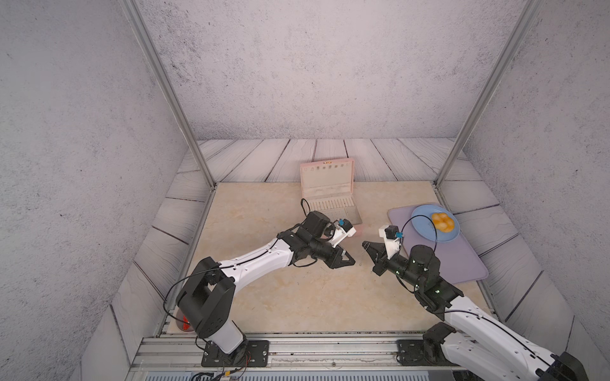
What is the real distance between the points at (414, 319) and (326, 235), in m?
0.43
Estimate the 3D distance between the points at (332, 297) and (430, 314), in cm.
34.1
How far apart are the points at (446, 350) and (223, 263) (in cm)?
59.7
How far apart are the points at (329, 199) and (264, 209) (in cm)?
31.2
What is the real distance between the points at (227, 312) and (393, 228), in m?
0.45
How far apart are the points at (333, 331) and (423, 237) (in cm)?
52.2
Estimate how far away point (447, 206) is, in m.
1.20
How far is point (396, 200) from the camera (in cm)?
117.2
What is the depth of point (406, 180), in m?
1.27
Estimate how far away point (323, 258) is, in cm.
70.9
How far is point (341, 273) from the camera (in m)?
0.92
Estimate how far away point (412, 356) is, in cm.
73.4
